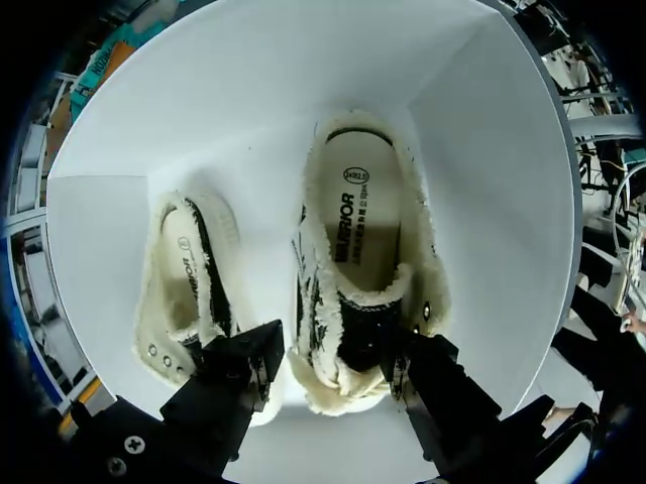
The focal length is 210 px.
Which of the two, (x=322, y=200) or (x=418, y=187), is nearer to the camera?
(x=418, y=187)

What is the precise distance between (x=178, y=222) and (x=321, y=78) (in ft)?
0.524

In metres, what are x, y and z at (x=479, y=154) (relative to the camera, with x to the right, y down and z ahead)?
(0.089, -0.054, 0.093)

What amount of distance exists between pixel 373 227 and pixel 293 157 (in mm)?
89

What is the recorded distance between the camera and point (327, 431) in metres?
0.208

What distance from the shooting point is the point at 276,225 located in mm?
178

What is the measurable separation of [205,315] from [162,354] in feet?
0.242

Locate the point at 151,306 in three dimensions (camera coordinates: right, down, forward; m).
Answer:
(-0.148, 0.049, 0.128)

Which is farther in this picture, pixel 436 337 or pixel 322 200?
pixel 322 200

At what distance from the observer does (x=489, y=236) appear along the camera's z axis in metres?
0.106

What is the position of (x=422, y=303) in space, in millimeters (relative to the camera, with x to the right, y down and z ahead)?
(47, 28, 97)

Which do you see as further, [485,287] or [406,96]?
[406,96]

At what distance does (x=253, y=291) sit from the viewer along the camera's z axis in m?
0.190

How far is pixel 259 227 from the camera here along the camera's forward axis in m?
0.178

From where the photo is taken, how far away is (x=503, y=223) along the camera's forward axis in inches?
3.57

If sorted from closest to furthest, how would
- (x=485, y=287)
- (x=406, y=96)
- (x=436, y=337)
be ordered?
(x=436, y=337)
(x=485, y=287)
(x=406, y=96)

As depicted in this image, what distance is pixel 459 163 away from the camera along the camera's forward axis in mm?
116

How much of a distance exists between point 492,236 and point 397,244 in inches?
2.60

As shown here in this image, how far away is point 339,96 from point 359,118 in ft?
0.149

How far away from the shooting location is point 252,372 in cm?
6.9

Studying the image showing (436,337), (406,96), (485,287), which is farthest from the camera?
(406,96)

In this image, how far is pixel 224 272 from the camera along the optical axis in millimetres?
160

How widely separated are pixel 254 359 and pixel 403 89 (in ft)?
0.699
